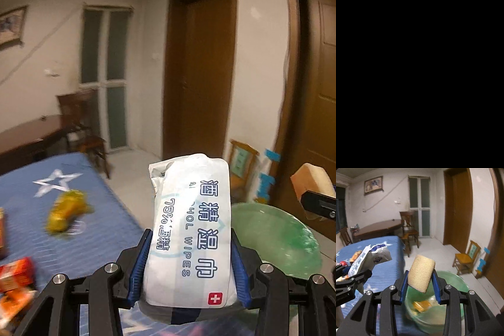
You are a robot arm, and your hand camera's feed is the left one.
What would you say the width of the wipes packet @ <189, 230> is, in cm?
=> 3.9 centimetres or so.
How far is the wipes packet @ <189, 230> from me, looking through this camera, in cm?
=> Roughly 8.7 centimetres from the viewpoint.
